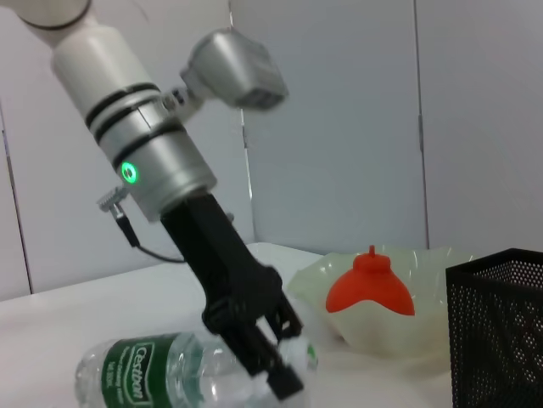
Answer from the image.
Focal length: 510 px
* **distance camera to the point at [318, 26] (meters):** 0.78
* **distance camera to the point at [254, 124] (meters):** 0.95
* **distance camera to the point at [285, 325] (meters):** 0.37
